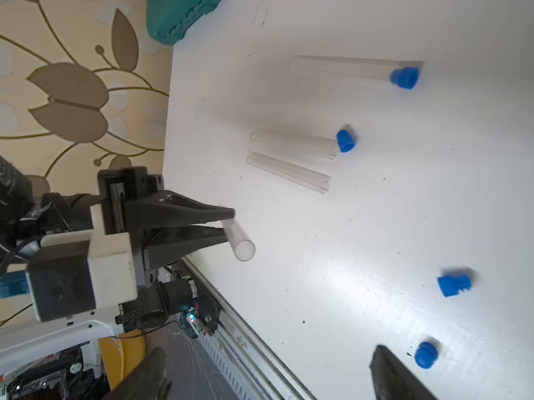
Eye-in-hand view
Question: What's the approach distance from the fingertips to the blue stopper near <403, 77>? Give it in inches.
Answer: around 7.6 in

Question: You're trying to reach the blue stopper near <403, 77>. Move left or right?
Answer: right

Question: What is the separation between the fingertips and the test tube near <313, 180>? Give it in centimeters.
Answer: around 24.2 cm

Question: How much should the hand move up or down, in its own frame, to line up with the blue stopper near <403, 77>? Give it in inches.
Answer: 3.7 in up

